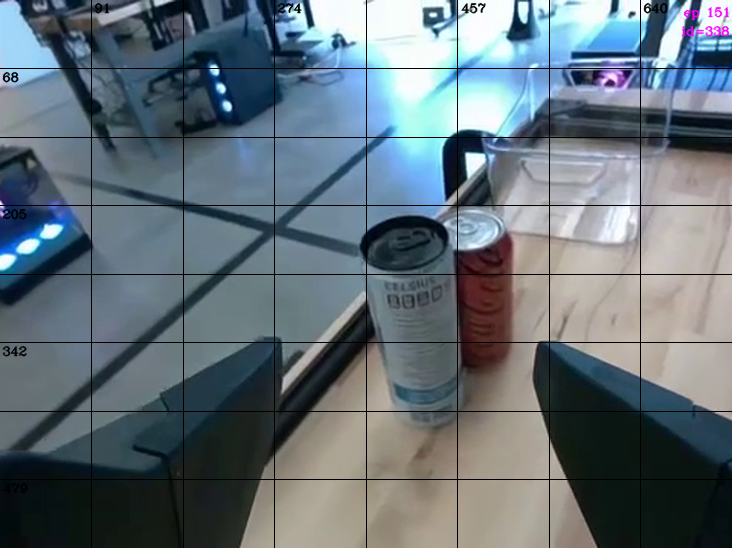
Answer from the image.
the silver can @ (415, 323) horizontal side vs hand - Right.
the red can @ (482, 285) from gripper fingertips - 0.251m.
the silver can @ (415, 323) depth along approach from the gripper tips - 0.178m.
